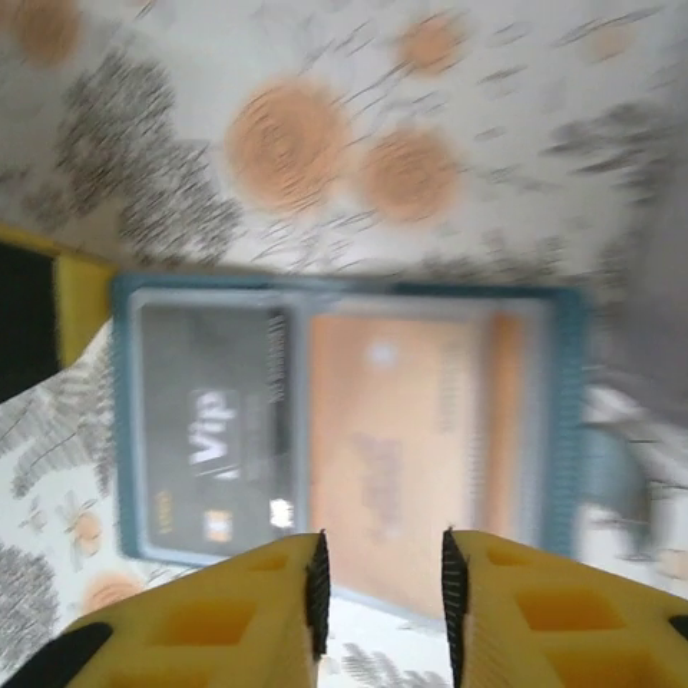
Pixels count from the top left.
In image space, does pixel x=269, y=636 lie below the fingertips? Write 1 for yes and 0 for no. 1.
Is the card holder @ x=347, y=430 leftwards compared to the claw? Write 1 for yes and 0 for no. 1
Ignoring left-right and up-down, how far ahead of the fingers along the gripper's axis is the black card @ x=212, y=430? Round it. That'd be 9 cm.
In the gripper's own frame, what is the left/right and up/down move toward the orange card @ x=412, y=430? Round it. Move 1 cm right and 2 cm down.
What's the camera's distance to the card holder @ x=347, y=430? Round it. 17 cm or so.
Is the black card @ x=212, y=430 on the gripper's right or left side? The black card @ x=212, y=430? left.
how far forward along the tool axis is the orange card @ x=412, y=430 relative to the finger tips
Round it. Estimated 7 cm.
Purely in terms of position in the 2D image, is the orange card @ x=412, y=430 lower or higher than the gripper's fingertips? The orange card @ x=412, y=430 is higher in the 2D image.
